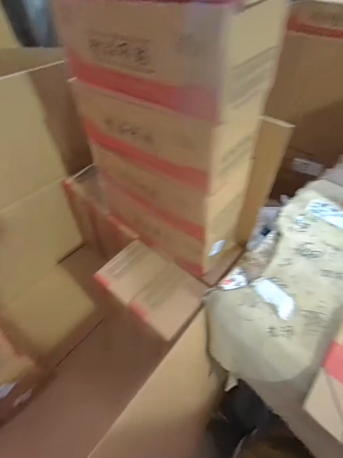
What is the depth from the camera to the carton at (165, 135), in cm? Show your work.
Opposite edges: (76, 103), (260, 120)
Actual size parallel to the image plane ≈ 31.5 cm
Apparent size = √((260 − 76)² + (120 − 103)²) = 185 px
Focal length ≈ 250 px
Depth = focal length × actual size / apparent size = 250 × 31.5 / 185 = 42.6 cm
